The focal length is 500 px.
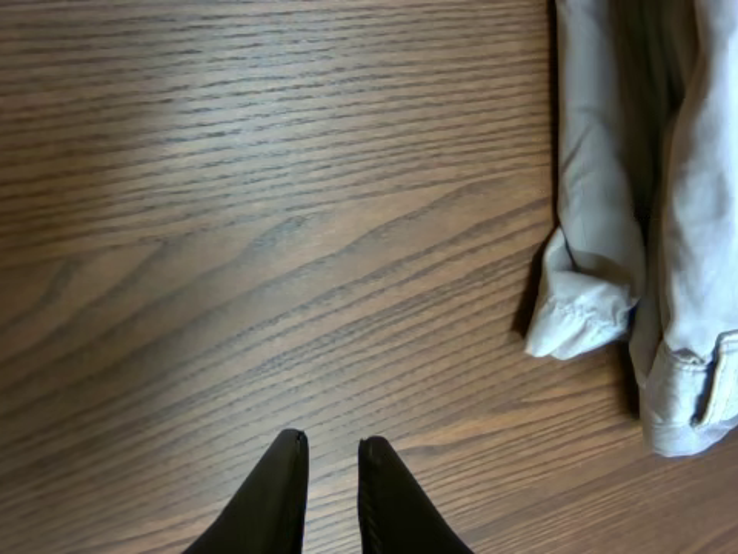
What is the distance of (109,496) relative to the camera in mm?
201

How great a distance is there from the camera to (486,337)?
0.830 ft

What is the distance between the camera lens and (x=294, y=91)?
18.8 cm

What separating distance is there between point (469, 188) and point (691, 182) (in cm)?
9.3

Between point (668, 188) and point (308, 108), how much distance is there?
164 mm

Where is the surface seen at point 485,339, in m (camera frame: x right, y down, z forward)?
(0.057, 0.031, 0.253)

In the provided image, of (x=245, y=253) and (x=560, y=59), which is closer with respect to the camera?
(x=245, y=253)

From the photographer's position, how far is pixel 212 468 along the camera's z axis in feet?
0.707

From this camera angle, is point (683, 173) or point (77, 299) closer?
point (77, 299)

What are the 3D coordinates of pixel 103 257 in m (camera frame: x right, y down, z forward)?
(-0.098, -0.007, 0.177)

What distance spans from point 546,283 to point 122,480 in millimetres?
212

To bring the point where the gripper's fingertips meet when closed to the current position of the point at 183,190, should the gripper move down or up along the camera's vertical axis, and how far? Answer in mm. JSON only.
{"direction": "up", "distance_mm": 66}

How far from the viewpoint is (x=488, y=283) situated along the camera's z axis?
0.803 feet

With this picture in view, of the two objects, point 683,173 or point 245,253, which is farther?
point 683,173

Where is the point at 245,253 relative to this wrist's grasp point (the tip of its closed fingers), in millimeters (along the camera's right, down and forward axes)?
(-42, -43, 102)

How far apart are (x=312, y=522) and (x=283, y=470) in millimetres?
193

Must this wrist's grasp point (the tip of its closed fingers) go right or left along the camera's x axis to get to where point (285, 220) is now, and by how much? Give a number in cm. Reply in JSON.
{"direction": "left", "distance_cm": 2.7}

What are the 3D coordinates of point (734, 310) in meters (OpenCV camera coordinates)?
(0.161, 0.015, 0.230)

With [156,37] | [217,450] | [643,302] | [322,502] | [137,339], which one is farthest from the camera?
[643,302]

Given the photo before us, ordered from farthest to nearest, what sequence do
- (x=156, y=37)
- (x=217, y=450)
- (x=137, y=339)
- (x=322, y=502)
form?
(x=322, y=502) → (x=217, y=450) → (x=137, y=339) → (x=156, y=37)

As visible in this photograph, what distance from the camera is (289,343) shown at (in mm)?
214

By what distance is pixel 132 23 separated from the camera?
162mm

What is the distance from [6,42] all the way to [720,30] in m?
0.259

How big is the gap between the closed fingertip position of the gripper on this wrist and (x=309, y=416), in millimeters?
137

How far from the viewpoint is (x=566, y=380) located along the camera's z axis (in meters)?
0.282

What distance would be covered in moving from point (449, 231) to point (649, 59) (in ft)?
0.402

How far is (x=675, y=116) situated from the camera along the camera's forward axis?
0.759 feet
